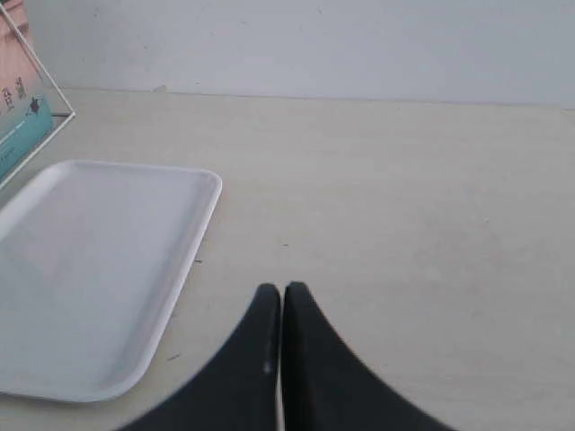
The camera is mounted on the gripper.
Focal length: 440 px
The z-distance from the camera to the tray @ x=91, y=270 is 37.0 centimeters.
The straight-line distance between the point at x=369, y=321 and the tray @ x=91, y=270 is 22.9 centimeters.
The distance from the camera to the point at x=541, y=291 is 35.9 centimeters.
